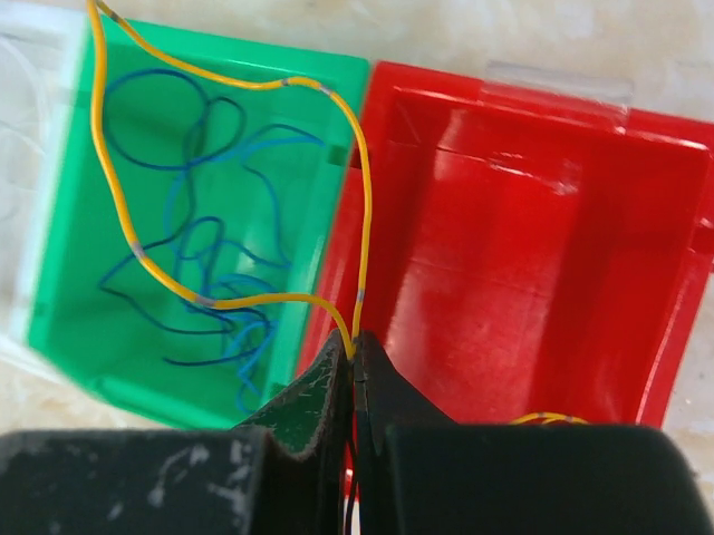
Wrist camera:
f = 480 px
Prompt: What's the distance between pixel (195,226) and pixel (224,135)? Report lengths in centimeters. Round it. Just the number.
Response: 5

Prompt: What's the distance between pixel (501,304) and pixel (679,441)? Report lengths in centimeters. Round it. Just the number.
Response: 10

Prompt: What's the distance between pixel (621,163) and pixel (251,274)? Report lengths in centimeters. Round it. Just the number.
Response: 18

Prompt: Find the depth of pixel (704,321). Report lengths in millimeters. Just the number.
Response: 209

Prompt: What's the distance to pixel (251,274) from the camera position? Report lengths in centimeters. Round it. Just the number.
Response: 26

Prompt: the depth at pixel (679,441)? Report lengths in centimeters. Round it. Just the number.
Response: 21

